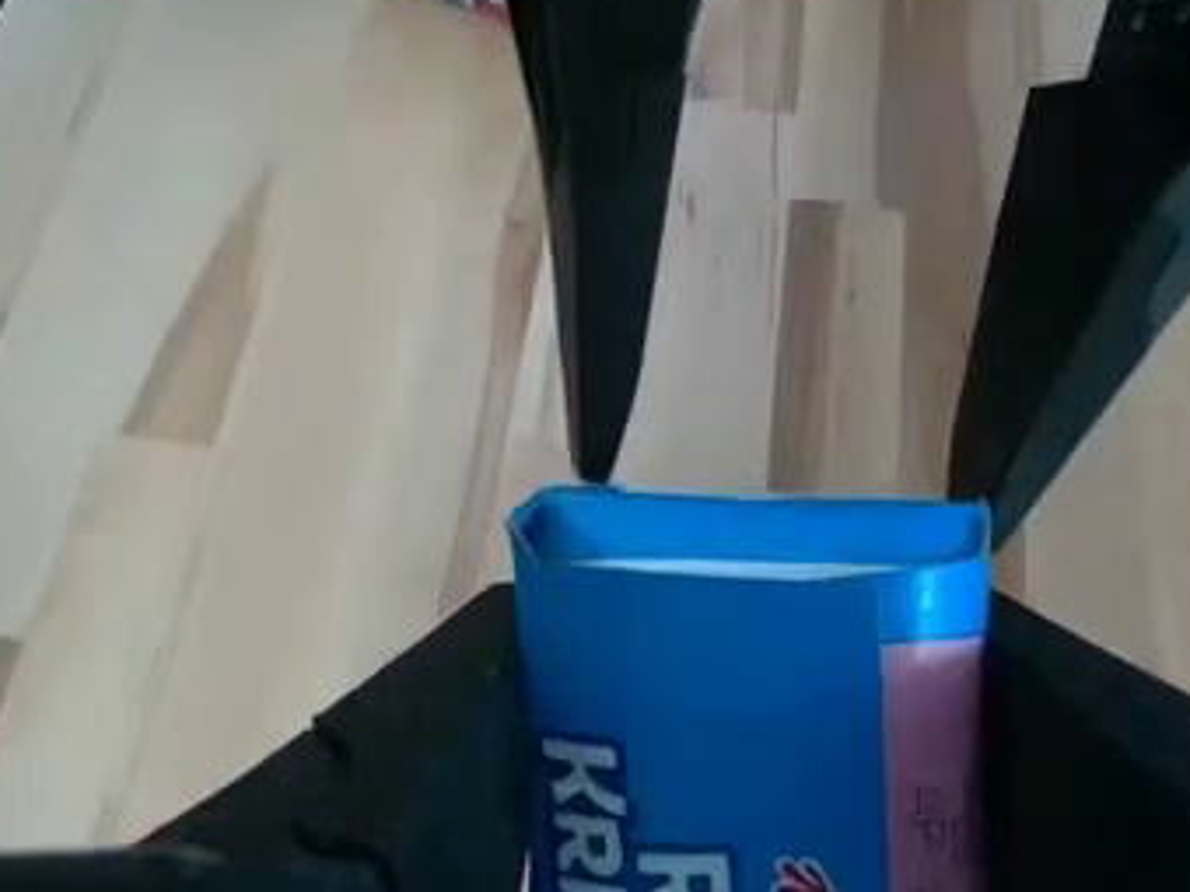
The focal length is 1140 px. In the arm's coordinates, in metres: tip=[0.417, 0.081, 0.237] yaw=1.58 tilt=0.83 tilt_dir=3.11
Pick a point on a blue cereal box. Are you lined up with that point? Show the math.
Blue cereal box: at (747, 627)
Going straight down, the gripper lands at: (759, 630)
Offset right in the picture ≈ -0.004 m
Offset up in the picture ≈ -0.006 m
Picture right, in the arm's axes = (cos(yaw), sin(yaw)) = (cos(1.58), sin(1.58)) = (-0.009, 1.000)
Picture up, in the arm's axes = (-sin(yaw), cos(yaw)) = (-1.000, -0.009)
Move = offset right × picture right + offset up × picture up = -0.004 × (-0.009, 1.000) + (-0.006) × (-1.000, -0.009) = (0.006, -0.004) m
New position = tip + move = (0.417, 0.081) + (0.006, -0.004) = (0.423, 0.077) m
Length of the move = √(0.006² + (-0.004)²) = 0.007 m
Lined up (within 0.02 m)? 0.007 < 0.02, so yes
